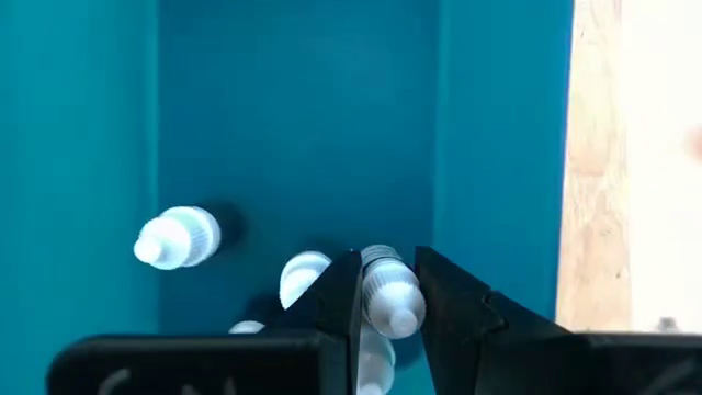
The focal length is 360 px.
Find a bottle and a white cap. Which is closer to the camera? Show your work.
Bottle: pixel (393, 297), depth: about 8.5 cm
White cap: pixel (177, 243), depth: about 10.6 cm
Depths: 8.5 < 10.6
Closer to the camera: bottle
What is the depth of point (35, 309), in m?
0.13
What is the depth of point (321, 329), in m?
0.06
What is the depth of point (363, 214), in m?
0.14
